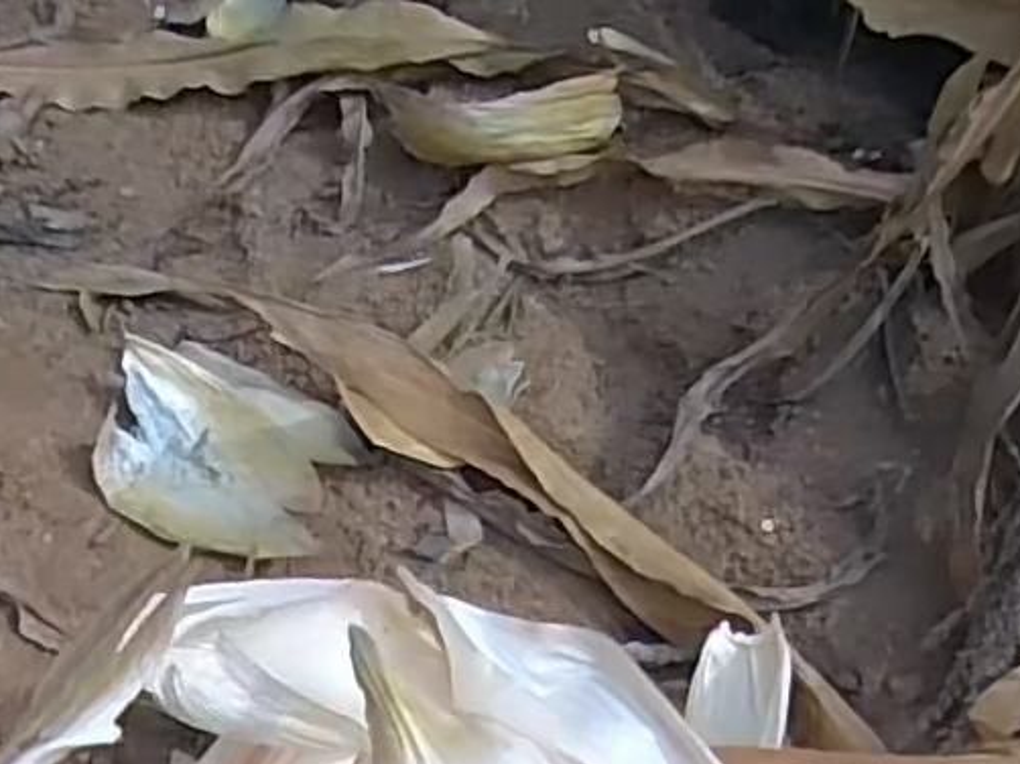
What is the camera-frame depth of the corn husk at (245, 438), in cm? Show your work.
Opposite edges: (122, 348), (367, 459)
True size parallel to the image plane ~ 19.2 cm
Apparent size = sqrt((367 - 122)**2 + (459 - 348)**2) = 269 px
Focal length ~ 1190 px
Depth = focal length * true size / apparent size = 1190 * 19.2 / 269 = 84.9 cm
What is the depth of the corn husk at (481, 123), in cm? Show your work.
Opposite edges: (389, 124), (622, 111)
True size parallel to the image plane ~ 18.6 cm
Apparent size = sqrt((622 - 389)**2 + (124 - 111)**2) = 233 px
Depth = focal length * true size / apparent size = 1190 * 18.6 / 233 = 95.0 cm
